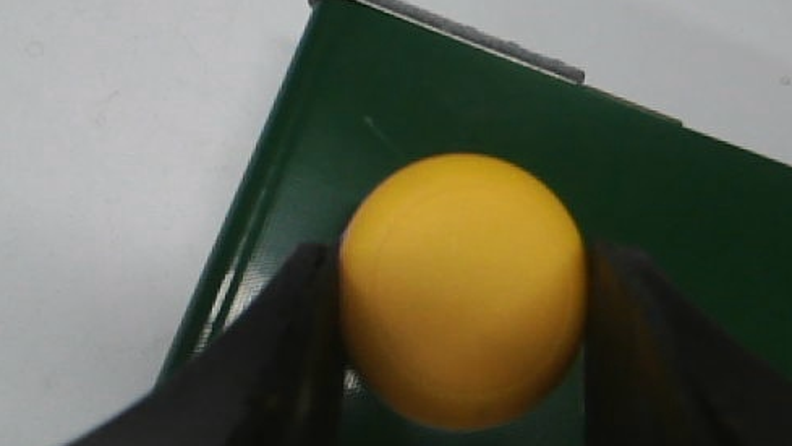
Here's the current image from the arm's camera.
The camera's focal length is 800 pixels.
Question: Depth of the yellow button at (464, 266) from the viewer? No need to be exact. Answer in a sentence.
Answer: The range from the camera to the yellow button at (464, 266) is 4 inches.

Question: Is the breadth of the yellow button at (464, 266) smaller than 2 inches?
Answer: Yes

